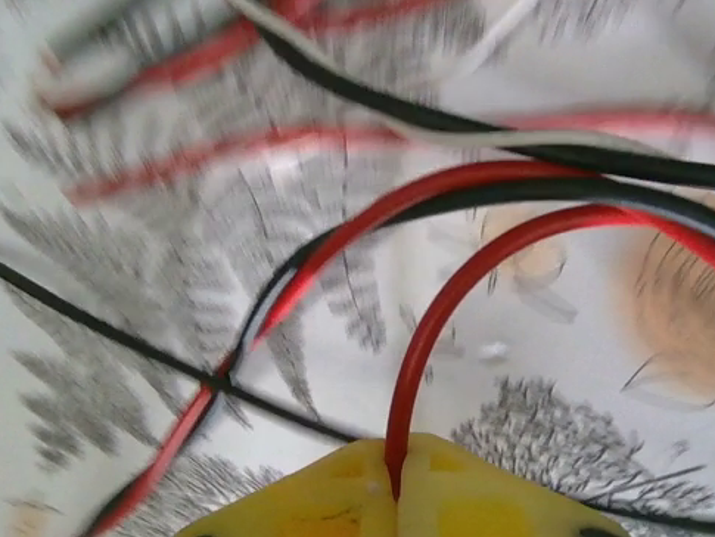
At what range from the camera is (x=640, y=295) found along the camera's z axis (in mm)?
105

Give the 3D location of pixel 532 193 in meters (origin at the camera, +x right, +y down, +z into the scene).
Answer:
(0.033, -0.014, 0.106)

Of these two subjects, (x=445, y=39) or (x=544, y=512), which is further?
(x=445, y=39)

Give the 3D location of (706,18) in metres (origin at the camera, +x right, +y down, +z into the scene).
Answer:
(0.060, -0.043, 0.094)

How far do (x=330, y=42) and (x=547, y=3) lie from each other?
0.139 ft

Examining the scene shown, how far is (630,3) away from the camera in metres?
0.097

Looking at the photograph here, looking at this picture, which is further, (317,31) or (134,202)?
(134,202)

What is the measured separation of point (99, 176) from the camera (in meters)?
0.138

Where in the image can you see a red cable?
(420, 360)

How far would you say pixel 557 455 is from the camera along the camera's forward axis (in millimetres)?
115

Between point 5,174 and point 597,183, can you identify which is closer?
point 597,183

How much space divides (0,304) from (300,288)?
8.6 centimetres

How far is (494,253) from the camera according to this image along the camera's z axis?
0.104m

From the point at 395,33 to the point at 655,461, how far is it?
3.84 inches

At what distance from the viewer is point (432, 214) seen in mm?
114

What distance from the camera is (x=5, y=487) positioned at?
16.5 cm

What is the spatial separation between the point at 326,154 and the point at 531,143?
41 millimetres

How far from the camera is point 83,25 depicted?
0.133m
